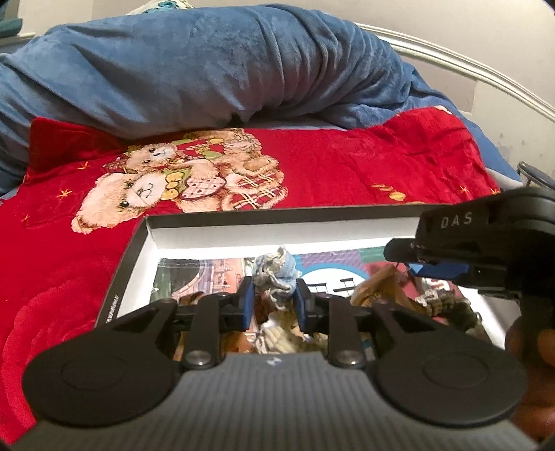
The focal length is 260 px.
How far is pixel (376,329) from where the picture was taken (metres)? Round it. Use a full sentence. The depth of pixel (376,329) is 0.08 metres.
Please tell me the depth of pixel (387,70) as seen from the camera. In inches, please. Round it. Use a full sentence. The z-distance from the camera to pixel (387,70) is 21 inches.
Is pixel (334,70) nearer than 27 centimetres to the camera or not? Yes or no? No
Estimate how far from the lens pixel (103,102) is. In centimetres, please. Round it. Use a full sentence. Pixel (103,102) appears at a camera distance of 36 centimetres.
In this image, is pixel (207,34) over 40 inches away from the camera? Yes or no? No
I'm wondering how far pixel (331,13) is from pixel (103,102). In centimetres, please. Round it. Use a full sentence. The distance separating pixel (103,102) and pixel (331,13) is roughly 90 centimetres.
